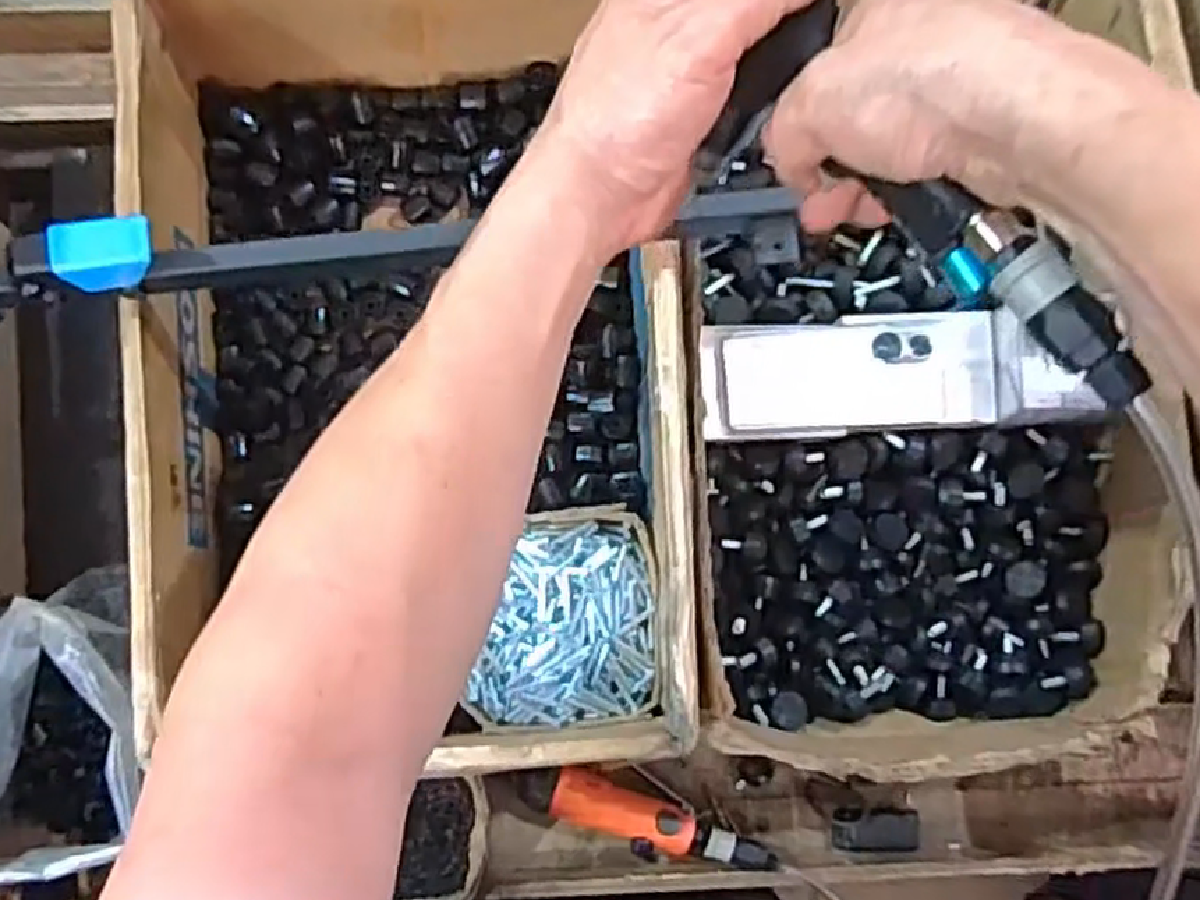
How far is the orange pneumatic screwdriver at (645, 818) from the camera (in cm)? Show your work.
Edge pixels: (516, 776), (779, 867)
True span parallel to the image plane ~ 22.2 cm
Apparent span = sqrt((779 - 516)**2 + (867 - 776)**2) = 278 px
Focal length ~ 1010 px
Depth = focal length * true span / apparent span = 1010 * 22.2 / 278 = 80.7 cm
